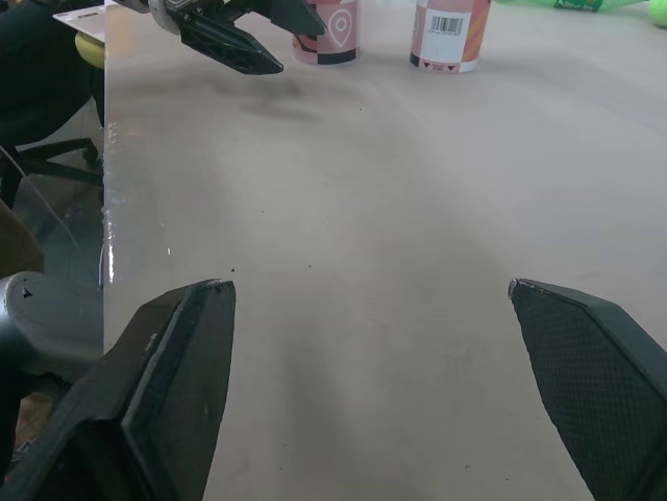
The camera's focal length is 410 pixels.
is the surface at column 568, row 367 closer than 10 cm to the camera Yes.
Which is at less depth: the surface at column 447, row 364 or the surface at column 321, row 277? surface at column 447, row 364
Can you estimate how far the surface at column 345, row 300 is from the surface at column 568, row 367 in cm? Round it. Number only. 10
I need to know which of the surface at column 107, row 18 and the surface at column 415, row 262 is farther from the camera. surface at column 107, row 18
